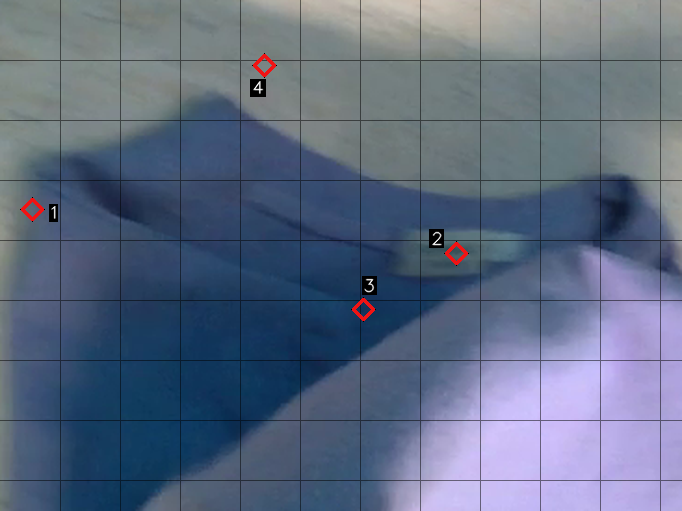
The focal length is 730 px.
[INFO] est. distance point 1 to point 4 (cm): 7
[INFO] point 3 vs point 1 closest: point 1
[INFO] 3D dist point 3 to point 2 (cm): 4
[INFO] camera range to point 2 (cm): 24
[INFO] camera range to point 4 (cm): 20
